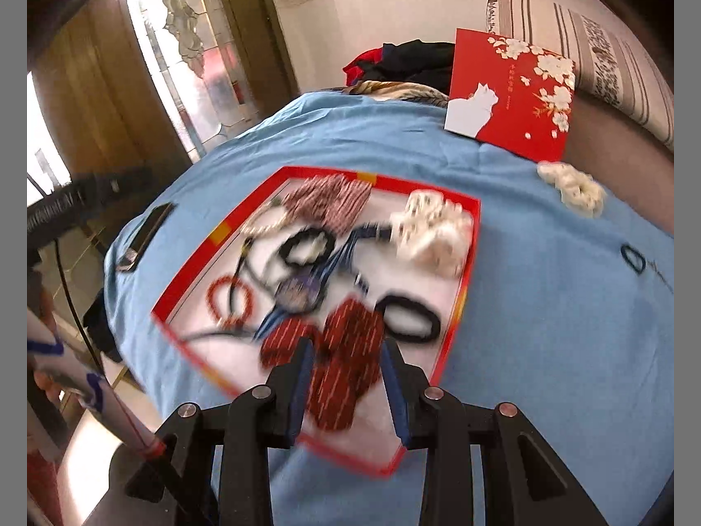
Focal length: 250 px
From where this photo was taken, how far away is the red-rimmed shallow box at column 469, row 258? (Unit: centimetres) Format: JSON {"value_cm": 19.3}
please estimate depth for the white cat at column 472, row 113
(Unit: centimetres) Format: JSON {"value_cm": 36.5}
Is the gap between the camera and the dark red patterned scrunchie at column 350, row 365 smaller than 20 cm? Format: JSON {"value": true}
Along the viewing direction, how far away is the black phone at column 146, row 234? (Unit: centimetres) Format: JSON {"value_cm": 34.1}
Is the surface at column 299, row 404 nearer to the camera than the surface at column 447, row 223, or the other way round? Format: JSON {"value": "surface at column 299, row 404"}
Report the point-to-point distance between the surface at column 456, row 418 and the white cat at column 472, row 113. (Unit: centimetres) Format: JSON {"value_cm": 48.5}
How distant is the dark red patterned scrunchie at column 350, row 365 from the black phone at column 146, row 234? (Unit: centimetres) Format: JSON {"value_cm": 43.4}
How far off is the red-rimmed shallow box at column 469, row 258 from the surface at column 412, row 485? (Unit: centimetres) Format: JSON {"value_cm": 17.7}
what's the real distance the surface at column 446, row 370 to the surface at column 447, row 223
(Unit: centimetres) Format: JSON {"value_cm": 11.4}
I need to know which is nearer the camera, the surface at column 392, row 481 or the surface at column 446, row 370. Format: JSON {"value": "surface at column 392, row 481"}
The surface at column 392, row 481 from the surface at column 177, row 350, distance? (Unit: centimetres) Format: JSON {"value_cm": 22.4}
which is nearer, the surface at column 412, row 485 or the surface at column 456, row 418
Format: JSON {"value": "surface at column 456, row 418"}
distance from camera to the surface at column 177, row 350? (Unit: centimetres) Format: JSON {"value_cm": 19.8}
